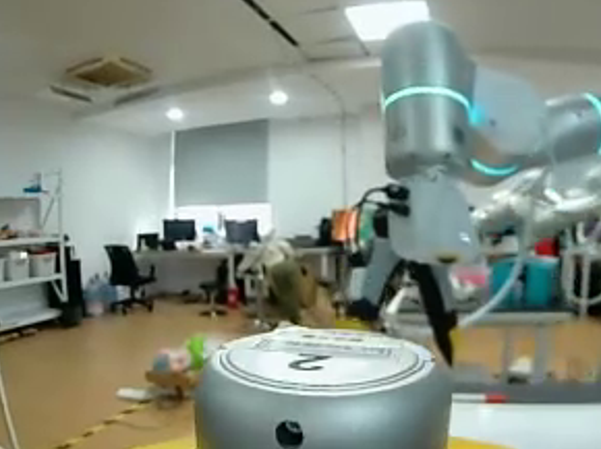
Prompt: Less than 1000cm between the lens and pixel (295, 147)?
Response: yes

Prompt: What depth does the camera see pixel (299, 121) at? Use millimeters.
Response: About 5488mm from the camera.

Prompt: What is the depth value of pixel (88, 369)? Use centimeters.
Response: It's about 294.4cm away.

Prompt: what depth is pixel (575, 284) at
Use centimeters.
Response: 423.6cm or so.

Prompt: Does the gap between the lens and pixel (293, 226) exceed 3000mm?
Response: yes

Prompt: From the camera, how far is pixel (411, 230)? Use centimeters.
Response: Pixel (411, 230) sits about 40.4cm away.

